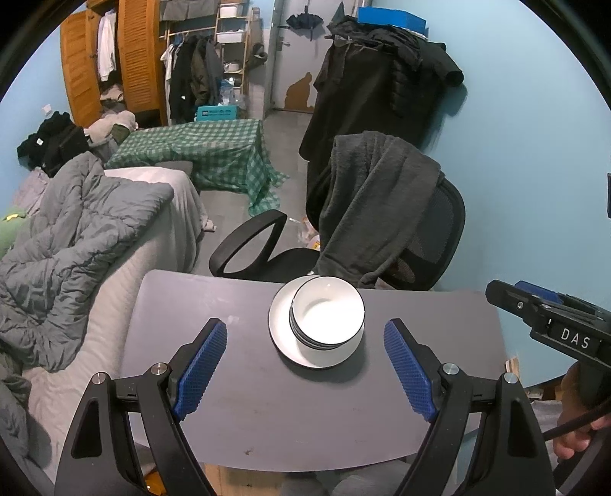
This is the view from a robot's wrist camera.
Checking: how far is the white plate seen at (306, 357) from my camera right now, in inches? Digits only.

13.9

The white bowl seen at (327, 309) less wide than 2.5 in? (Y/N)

N.

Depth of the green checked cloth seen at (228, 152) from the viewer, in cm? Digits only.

128.0

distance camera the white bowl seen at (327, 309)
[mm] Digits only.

340

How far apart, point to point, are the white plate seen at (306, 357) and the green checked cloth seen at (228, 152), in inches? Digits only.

51.7

